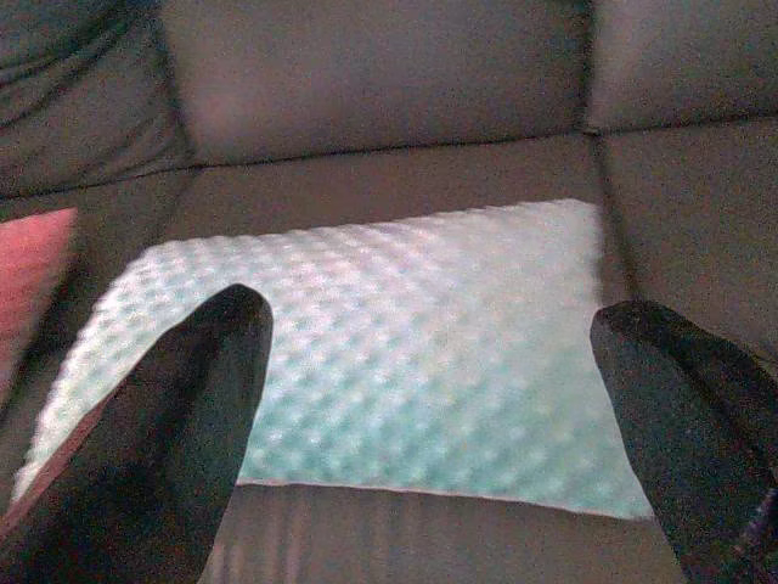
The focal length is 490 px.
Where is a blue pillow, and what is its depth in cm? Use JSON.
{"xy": [378, 366], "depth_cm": 30.7}
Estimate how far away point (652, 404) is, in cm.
8.0
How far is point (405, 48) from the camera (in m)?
0.550
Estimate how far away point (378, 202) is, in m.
0.555
